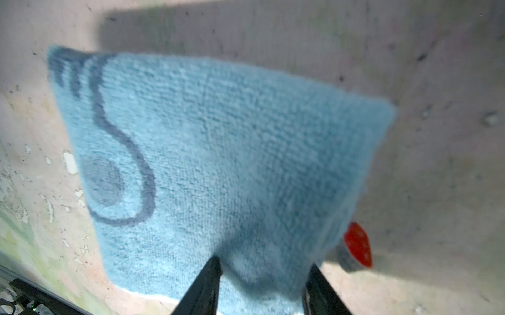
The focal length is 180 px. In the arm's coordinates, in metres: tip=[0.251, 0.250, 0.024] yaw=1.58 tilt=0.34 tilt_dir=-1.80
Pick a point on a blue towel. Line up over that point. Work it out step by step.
Blue towel: at (186, 186)
Where the gripper would land: (255, 264)
Gap right in the picture ≈ -0.033 m
Gap up in the picture ≈ 0.042 m
Picture right, in the arm's axes = (cos(yaw), sin(yaw)) = (cos(1.58), sin(1.58)) = (-0.009, 1.000)
Picture up, in the arm's axes = (-sin(yaw), cos(yaw)) = (-1.000, -0.009)
Move = gap right × picture right + gap up × picture up = -0.033 × (-0.009, 1.000) + 0.042 × (-1.000, -0.009) = (-0.042, -0.033) m
Goal = tip + move = (0.251, 0.250) + (-0.042, -0.033) = (0.209, 0.217) m
Length of the move = √((-0.042)² + (-0.033)²) = 0.053 m
Lined up to begin with (within 0.02 m)? 0.053 ≥ 0.02, so no
